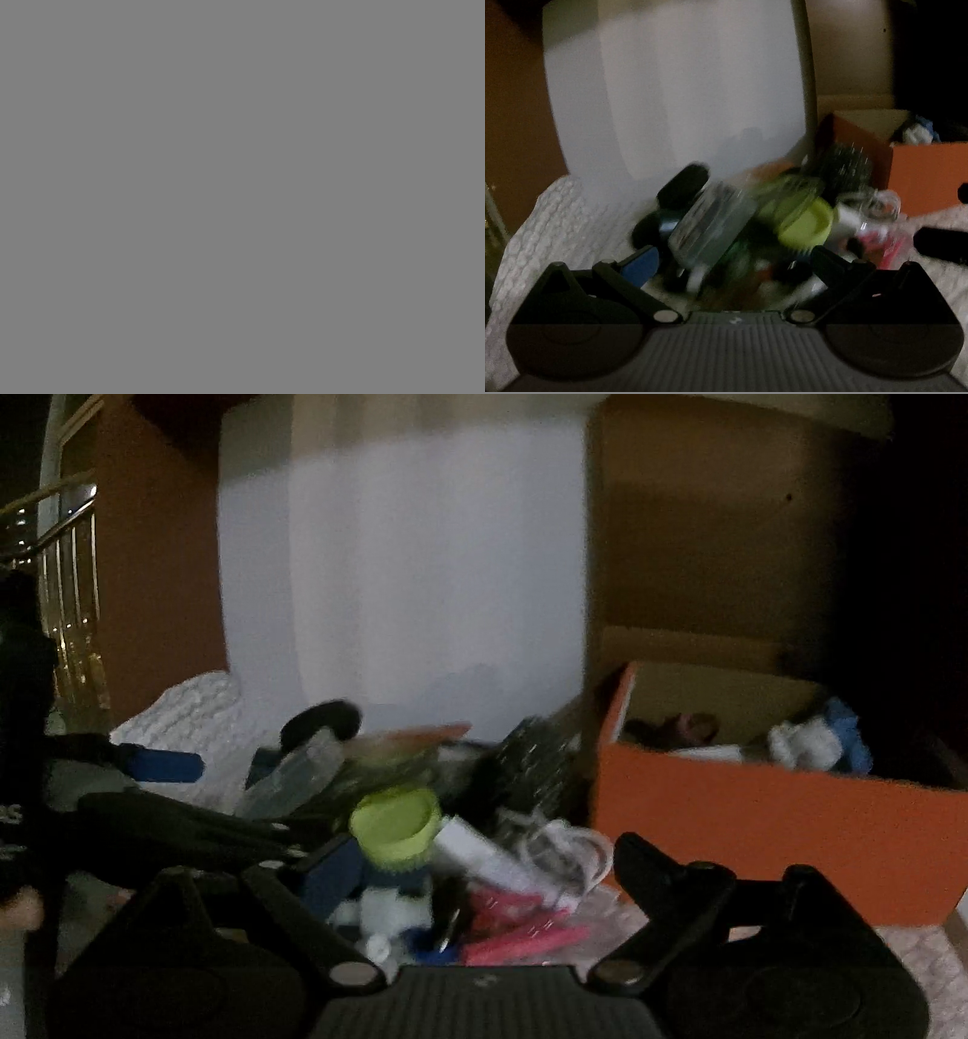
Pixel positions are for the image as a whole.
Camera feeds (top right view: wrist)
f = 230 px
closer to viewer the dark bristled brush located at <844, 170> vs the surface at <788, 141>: The dark bristled brush located at <844, 170>.
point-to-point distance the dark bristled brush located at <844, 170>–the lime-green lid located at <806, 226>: 88mm.
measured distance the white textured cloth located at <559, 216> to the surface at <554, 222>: 17mm.
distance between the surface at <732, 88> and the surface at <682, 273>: 302mm.
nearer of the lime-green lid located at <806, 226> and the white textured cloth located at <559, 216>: The lime-green lid.
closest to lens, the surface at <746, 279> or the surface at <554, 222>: The surface at <746, 279>.
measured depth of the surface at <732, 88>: 363mm.
